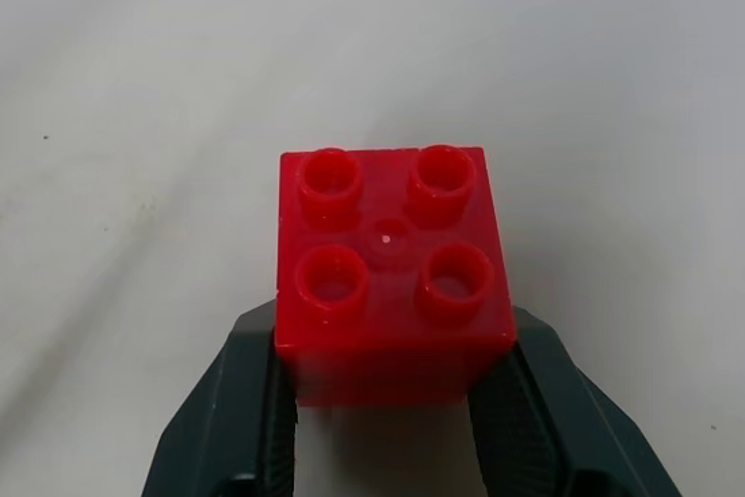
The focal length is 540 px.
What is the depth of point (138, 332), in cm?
10.9
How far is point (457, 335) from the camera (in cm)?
6.8
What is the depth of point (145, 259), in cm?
11.6
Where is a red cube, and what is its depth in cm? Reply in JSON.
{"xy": [393, 314], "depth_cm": 7.0}
